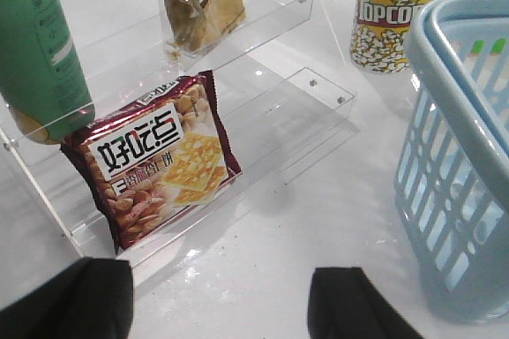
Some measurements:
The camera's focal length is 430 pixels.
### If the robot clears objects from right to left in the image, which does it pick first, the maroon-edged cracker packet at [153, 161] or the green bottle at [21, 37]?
the maroon-edged cracker packet

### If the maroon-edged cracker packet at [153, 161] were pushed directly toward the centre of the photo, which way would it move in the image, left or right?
right

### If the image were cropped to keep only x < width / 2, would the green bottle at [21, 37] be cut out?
no

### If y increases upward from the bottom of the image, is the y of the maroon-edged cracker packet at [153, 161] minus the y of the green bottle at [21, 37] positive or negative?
negative

